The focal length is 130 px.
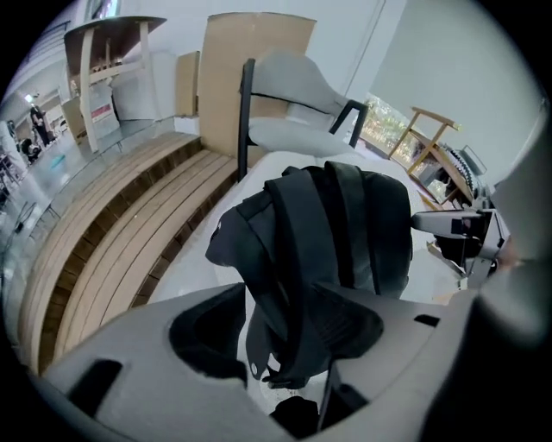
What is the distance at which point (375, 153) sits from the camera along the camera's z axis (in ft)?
2.744

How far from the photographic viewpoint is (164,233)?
41.5 centimetres

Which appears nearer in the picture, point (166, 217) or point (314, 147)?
point (314, 147)

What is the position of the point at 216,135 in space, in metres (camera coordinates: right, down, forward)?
(-0.403, -0.566, 0.739)

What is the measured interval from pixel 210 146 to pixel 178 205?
540 millimetres

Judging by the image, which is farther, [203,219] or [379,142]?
[379,142]

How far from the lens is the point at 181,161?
0.651m

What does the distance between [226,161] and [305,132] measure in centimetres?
57.9

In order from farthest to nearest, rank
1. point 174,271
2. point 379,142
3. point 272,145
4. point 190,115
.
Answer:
1. point 379,142
2. point 190,115
3. point 174,271
4. point 272,145

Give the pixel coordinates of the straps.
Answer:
[298,275]

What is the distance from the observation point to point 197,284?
16.47 inches

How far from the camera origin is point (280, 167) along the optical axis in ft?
0.992

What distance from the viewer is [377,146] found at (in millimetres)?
825

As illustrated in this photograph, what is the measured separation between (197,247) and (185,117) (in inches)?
36.32

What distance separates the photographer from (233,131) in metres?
0.708

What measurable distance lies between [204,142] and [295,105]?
2.137ft

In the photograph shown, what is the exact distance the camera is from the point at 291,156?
0.319 metres

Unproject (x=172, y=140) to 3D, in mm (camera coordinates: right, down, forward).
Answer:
(-681, -520, 628)
